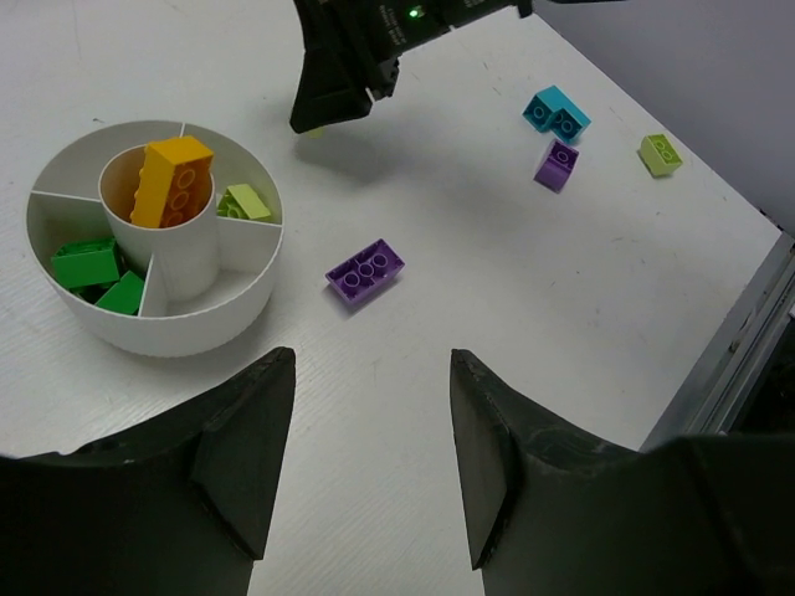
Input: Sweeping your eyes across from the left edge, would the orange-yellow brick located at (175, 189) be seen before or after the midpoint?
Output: Before.
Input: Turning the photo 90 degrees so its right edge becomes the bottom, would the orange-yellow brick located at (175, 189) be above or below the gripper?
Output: Above.
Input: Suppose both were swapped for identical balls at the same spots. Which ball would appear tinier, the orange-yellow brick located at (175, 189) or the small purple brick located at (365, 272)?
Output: The small purple brick.
